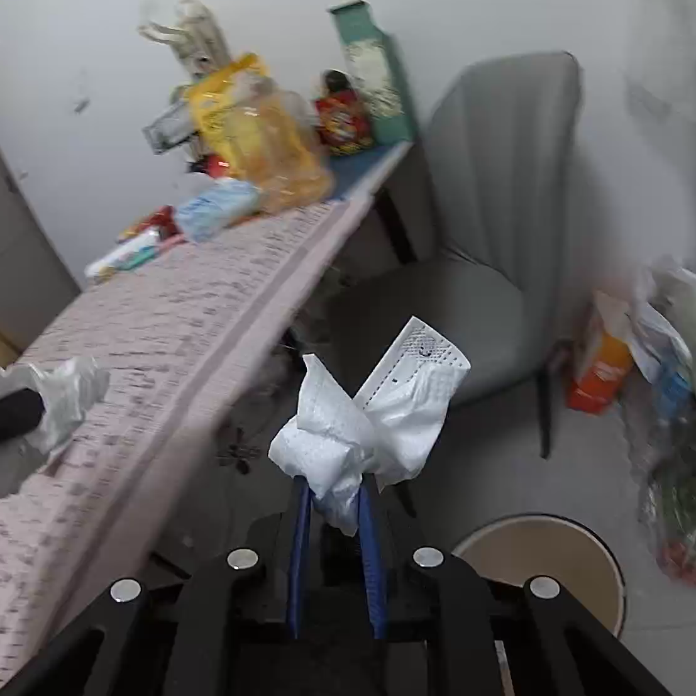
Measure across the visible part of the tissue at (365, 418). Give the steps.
Actual span ≈ 4.5 cm
Edges: (301, 387), (430, 450)
Span in the image = √((430 − 301)² + (450 − 387)²) = 144 px
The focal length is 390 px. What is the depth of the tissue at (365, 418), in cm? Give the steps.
Depth = focal length × actual span ÷ span in the image = 390 × 4.5 ÷ 144 = 12.2 cm
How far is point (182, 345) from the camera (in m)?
0.326
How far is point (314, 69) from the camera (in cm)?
70.5
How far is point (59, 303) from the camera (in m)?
1.701
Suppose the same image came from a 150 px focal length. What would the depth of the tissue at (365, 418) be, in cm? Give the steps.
Depth = focal length × actual span ÷ span in the image = 150 × 4.5 ÷ 144 = 4.7 cm
